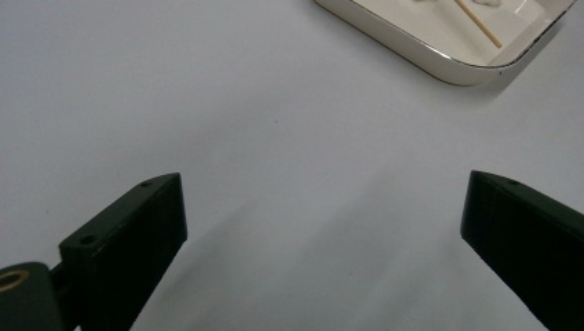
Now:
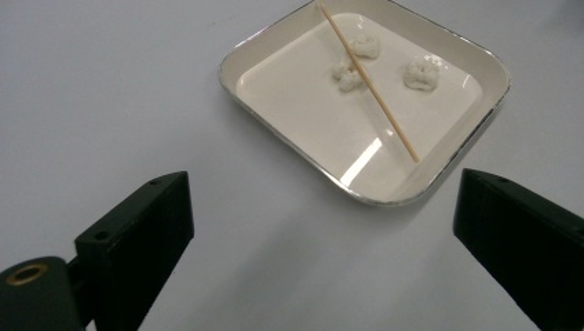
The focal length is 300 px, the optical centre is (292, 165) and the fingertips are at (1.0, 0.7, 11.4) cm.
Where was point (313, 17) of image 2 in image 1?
out of view
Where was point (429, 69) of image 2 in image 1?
out of view
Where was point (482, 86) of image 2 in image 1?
[543, 5]
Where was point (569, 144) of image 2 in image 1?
out of view
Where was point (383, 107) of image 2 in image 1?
[463, 8]
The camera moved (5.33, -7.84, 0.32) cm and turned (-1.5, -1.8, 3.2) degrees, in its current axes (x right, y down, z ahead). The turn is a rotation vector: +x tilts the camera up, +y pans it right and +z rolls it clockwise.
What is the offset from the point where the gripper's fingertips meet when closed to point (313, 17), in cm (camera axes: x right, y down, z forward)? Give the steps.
Match in image 1: out of view, so can't triangulate
Depth ≈ 23.5 cm
Right of the camera = (x - centre x) × depth / focal length = (313 - 292) × 23.5 / 300 = 1.6 cm
Down from the camera = (y - centre y) × depth / focal length = (17 - 165) × 23.5 / 300 = -11.6 cm
From the fingertips = (right, down, depth) - fingertips = (1.6, -11.6, 23.5) - (1.0, 0.7, 11.4) = (0.6, -12.3, 12.1) cm
Between the fingers? no
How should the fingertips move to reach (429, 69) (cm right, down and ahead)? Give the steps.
Match in image 1: out of view, so can't triangulate
Depth ≈ 20.2 cm
Right of the camera = (x - centre x) × depth / focal length = (429 - 292) × 20.2 / 300 = 9.2 cm
Down from the camera = (y - centre y) × depth / focal length = (69 - 165) × 20.2 / 300 = -6.5 cm
From the fingertips = (right, down, depth) - fingertips = (9.2, -6.5, 20.2) - (1.0, 0.7, 11.4) = (8.2, -7.2, 8.8) cm
Between the fingers? no
